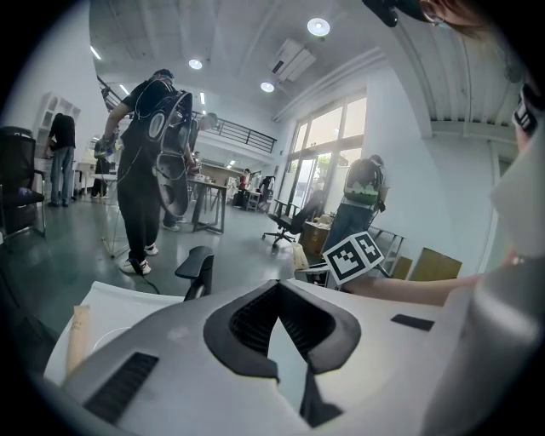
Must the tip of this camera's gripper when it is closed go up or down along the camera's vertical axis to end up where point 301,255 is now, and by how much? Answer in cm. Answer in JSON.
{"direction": "down", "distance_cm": 4.9}

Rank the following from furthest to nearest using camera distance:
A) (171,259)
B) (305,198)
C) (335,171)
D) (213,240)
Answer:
(305,198) → (335,171) → (213,240) → (171,259)

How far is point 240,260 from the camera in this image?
138.1cm

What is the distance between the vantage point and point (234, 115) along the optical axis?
4713 mm

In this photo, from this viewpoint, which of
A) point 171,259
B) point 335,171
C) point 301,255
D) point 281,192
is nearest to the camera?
point 301,255

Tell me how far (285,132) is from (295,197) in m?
3.168

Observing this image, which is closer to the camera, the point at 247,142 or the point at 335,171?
the point at 335,171

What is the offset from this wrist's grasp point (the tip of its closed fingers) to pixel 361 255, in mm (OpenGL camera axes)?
(131, -10, -71)

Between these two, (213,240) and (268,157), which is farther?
(268,157)

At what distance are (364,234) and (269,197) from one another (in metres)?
4.977

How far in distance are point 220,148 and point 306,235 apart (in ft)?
16.952

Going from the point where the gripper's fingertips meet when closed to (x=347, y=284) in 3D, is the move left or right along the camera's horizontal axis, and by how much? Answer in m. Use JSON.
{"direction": "right", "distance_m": 0.126}

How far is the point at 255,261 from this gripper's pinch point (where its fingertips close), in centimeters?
143.7

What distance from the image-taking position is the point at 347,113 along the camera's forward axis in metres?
2.788

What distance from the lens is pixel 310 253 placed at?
208.7 centimetres

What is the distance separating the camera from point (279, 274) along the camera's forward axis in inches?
51.79

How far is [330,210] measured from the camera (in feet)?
10.161

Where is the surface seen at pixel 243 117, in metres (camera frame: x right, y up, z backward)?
(-1.450, 4.480, -4.889)

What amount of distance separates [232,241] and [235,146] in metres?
4.855

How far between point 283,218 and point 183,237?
4.884 feet

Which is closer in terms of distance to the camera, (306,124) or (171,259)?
(171,259)

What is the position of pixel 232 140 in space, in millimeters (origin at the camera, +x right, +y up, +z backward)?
(-1849, 3260, -4899)

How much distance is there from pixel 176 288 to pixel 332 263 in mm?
1031

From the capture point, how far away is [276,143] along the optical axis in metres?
5.766

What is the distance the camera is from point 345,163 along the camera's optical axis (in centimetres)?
285.7

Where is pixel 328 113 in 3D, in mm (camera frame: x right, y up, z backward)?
(1795, 3498, -3481)

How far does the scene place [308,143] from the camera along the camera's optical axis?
424.9cm
